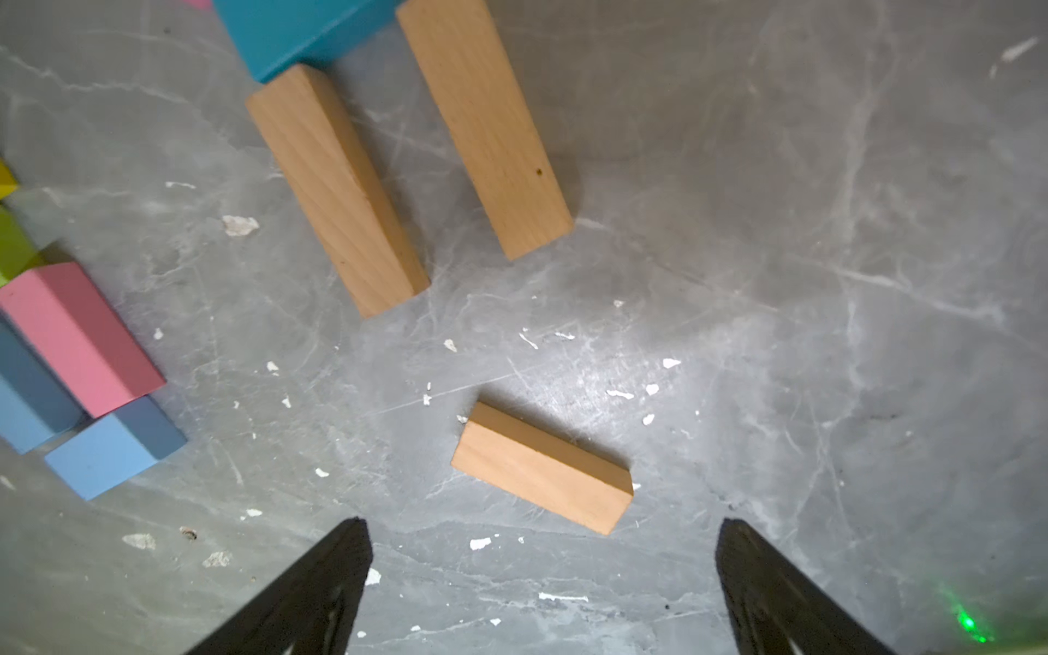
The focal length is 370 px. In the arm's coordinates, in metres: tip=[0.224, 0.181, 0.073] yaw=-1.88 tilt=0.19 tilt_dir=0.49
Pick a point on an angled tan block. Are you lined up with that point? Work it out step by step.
Angled tan block: pixel (507, 453)
Going straight down, the gripper lands at: (558, 401)
Offset right in the image ≈ -0.019 m
Offset up in the image ≈ -0.017 m
Image right, in the arm's axes = (cos(yaw), sin(yaw)) = (cos(-1.88), sin(-1.88)) = (-0.304, -0.953)
Image up, in the arm's axes = (-sin(yaw), cos(yaw)) = (0.953, -0.304)
Move = offset right * image right + offset up * image up = -0.019 * (-0.304, -0.953) + (-0.017) * (0.953, -0.304) = (-0.010, 0.023) m
Goal = tip + move = (0.224, 0.181) + (-0.010, 0.023) = (0.214, 0.204) m
Length of the move = sqrt((-0.010)^2 + 0.023^2) = 0.025 m
Lined up (within 0.02 m)? 0.025 >= 0.02, so no
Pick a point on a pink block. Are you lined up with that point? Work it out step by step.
Pink block: pixel (118, 380)
Going straight down, the gripper lands at: (558, 401)
Offset right in the image ≈ -0.195 m
Offset up in the image ≈ 0.004 m
Image right, in the arm's axes = (cos(yaw), sin(yaw)) = (cos(-1.88), sin(-1.88)) = (-0.304, -0.953)
Image up, in the arm's axes = (-sin(yaw), cos(yaw)) = (0.953, -0.304)
Move = offset right * image right + offset up * image up = -0.195 * (-0.304, -0.953) + 0.004 * (0.953, -0.304) = (0.063, 0.185) m
Goal = tip + move = (0.224, 0.181) + (0.063, 0.185) = (0.287, 0.366) m
Length of the move = sqrt(0.063^2 + 0.185^2) = 0.195 m
Lined up (within 0.02 m)? 0.195 >= 0.02, so no
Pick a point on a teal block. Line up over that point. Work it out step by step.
Teal block: pixel (281, 33)
Going straight down, the gripper lands at: (558, 401)
Offset right in the image ≈ -0.087 m
Offset up in the image ≈ 0.121 m
Image right, in the arm's axes = (cos(yaw), sin(yaw)) = (cos(-1.88), sin(-1.88)) = (-0.304, -0.953)
Image up, in the arm's axes = (-sin(yaw), cos(yaw)) = (0.953, -0.304)
Move = offset right * image right + offset up * image up = -0.087 * (-0.304, -0.953) + 0.121 * (0.953, -0.304) = (0.142, 0.046) m
Goal = tip + move = (0.224, 0.181) + (0.142, 0.046) = (0.366, 0.227) m
Length of the move = sqrt(0.142^2 + 0.046^2) = 0.149 m
Lined up before moving (within 0.02 m)? 0.149 >= 0.02, so no
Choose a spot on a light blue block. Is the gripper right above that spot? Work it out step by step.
Light blue block: pixel (132, 438)
Going straight down, the gripper lands at: (558, 401)
Offset right in the image ≈ -0.198 m
Offset up in the image ≈ -0.024 m
Image right, in the arm's axes = (cos(yaw), sin(yaw)) = (cos(-1.88), sin(-1.88)) = (-0.304, -0.953)
Image up, in the arm's axes = (-sin(yaw), cos(yaw)) = (0.953, -0.304)
Move = offset right * image right + offset up * image up = -0.198 * (-0.304, -0.953) + (-0.024) * (0.953, -0.304) = (0.037, 0.196) m
Goal = tip + move = (0.224, 0.181) + (0.037, 0.196) = (0.261, 0.377) m
Length of the move = sqrt(0.037^2 + 0.196^2) = 0.199 m
Lined up (within 0.02 m)? 0.199 >= 0.02, so no
